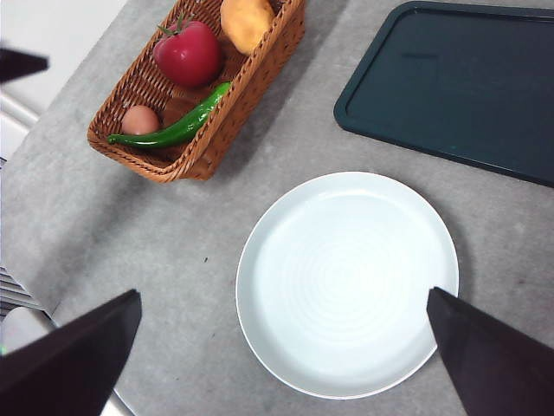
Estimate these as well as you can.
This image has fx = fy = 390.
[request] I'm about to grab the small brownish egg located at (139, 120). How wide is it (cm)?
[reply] 4.3 cm
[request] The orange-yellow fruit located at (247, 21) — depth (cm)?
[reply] 43.5 cm
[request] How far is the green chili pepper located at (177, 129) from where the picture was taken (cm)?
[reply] 45.3 cm
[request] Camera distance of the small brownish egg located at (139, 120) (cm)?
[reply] 47.7 cm
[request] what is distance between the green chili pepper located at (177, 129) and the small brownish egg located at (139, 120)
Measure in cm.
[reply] 6.0 cm
